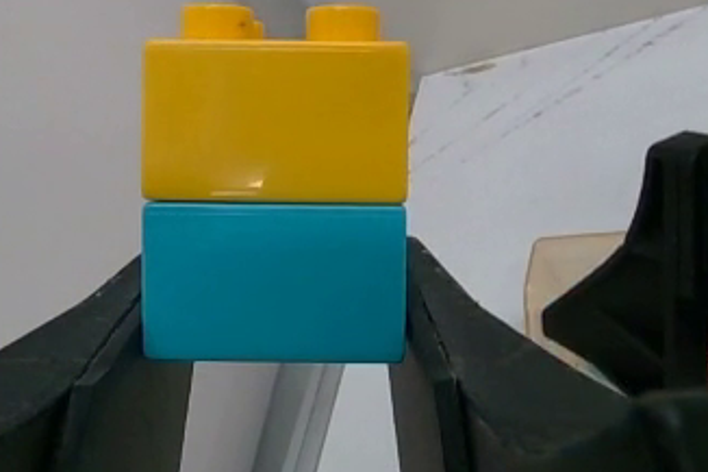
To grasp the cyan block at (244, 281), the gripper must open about 2 centimetres.
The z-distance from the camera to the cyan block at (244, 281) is 11 centimetres.
